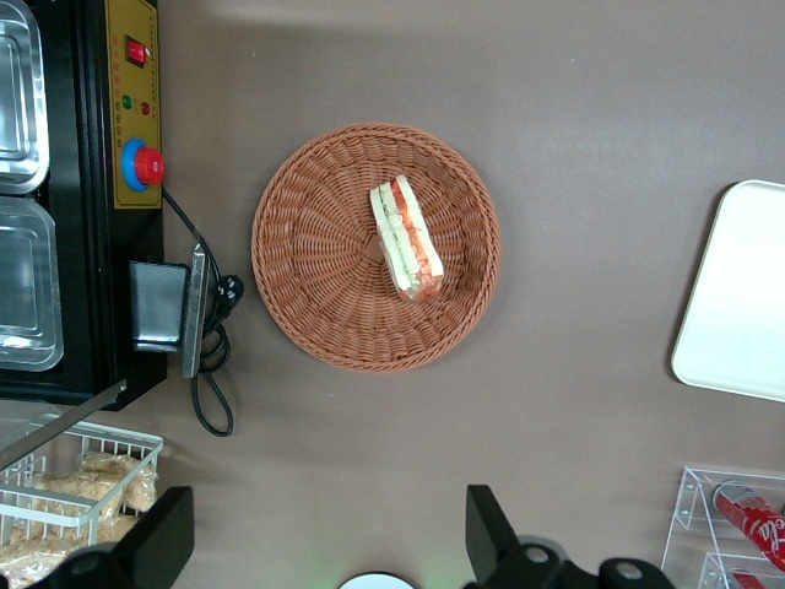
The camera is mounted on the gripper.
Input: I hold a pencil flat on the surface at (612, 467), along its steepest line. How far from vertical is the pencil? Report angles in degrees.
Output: 90
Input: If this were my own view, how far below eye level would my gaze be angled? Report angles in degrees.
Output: 79
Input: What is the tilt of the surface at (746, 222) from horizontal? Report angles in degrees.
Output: 2
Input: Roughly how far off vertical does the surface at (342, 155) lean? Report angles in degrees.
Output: 35
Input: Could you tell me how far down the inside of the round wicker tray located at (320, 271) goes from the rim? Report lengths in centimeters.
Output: 4.2
